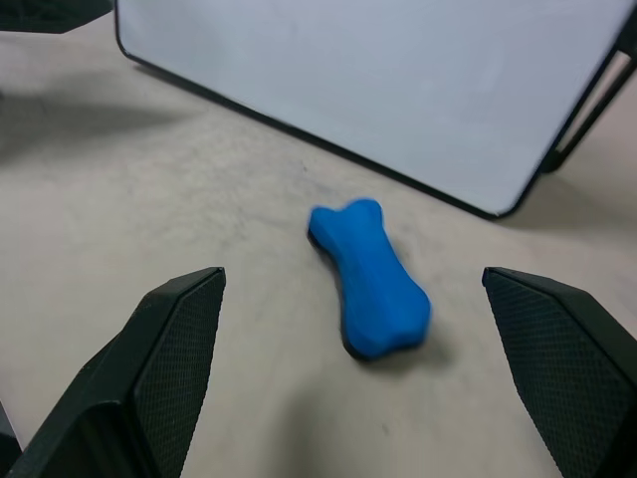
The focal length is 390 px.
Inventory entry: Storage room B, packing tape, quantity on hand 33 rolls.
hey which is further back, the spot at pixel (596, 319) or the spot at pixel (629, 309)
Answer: spot at pixel (629, 309)
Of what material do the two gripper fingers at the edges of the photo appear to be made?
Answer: The gripper fingers appear to be made of textured black plastic or rubber.
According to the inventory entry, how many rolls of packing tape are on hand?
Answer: The inventory entry records 33 rolls of packing tape on hand.
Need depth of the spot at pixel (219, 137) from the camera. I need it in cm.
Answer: 24.5
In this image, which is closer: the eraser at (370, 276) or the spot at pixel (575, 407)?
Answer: spot at pixel (575, 407)
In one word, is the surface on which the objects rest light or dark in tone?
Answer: Light
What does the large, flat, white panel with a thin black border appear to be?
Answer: It appears to be a whiteboard.
